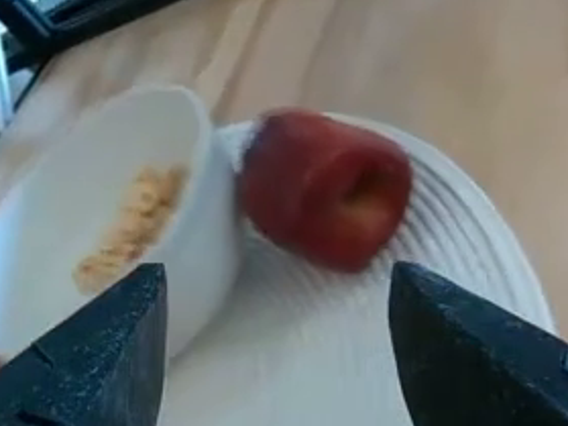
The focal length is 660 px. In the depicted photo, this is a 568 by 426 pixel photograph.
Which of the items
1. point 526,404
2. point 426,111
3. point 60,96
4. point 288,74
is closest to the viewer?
point 526,404

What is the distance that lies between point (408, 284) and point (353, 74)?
0.964 ft

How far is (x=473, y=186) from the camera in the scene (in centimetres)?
28.2

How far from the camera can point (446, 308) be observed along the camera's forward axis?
0.296 feet

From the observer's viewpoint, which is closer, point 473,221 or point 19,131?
point 473,221

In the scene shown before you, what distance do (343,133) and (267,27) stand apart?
0.238 metres

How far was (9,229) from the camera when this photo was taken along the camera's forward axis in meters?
0.338

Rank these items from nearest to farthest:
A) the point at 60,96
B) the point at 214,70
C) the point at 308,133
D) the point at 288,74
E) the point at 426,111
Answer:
the point at 308,133 → the point at 426,111 → the point at 288,74 → the point at 214,70 → the point at 60,96

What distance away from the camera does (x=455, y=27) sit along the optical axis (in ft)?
1.168

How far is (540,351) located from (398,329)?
0.030 meters

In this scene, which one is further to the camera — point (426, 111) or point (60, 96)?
point (60, 96)

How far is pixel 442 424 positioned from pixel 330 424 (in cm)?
16.6

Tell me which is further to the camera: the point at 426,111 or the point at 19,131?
the point at 19,131

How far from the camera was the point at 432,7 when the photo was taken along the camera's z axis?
0.379m

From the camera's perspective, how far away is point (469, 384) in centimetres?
8.3

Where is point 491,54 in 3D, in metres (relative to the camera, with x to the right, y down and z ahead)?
(0.100, -0.078, 0.330)

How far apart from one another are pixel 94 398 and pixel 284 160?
20.1cm

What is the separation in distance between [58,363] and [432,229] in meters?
0.228

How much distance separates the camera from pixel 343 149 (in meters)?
0.249

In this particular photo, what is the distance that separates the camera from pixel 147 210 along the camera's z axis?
1.097 ft

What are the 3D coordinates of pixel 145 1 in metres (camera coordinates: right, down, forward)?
(-0.127, -0.193, 0.592)

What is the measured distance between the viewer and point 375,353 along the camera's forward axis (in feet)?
0.846

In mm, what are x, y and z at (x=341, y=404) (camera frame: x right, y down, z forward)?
(21, 71, 253)
